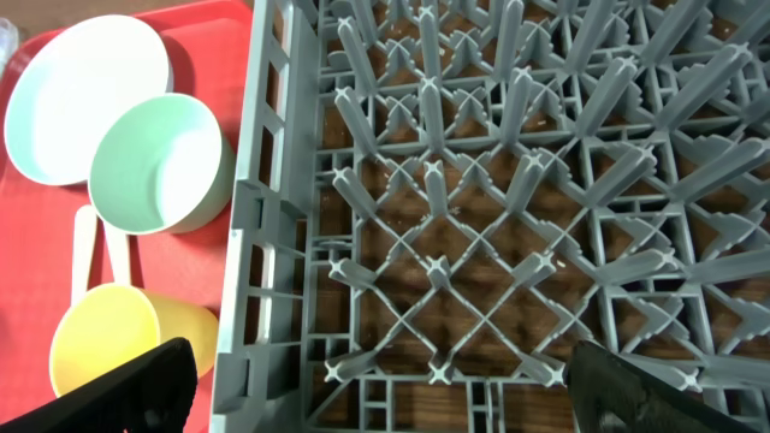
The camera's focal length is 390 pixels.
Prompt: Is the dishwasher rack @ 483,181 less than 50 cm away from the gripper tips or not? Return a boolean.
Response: true

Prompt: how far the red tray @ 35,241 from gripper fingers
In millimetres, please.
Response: Estimated at 423 mm.

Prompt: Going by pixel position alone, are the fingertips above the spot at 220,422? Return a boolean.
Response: True.

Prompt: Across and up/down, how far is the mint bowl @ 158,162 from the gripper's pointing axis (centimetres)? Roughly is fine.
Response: Aligning the claw with the mint bowl @ 158,162 in gripper coordinates takes 20 cm to the left and 3 cm down.

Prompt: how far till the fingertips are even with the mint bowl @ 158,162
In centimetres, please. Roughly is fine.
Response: About 27 cm.

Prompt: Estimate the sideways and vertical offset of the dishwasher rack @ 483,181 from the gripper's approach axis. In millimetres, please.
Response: It's 72 mm to the right and 24 mm down in the gripper's frame.

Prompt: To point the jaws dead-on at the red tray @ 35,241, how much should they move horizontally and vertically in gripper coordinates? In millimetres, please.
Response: The sideways and vertical offset from the gripper's axis to the red tray @ 35,241 is 328 mm to the left and 102 mm down.

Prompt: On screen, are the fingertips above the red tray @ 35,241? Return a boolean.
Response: False.

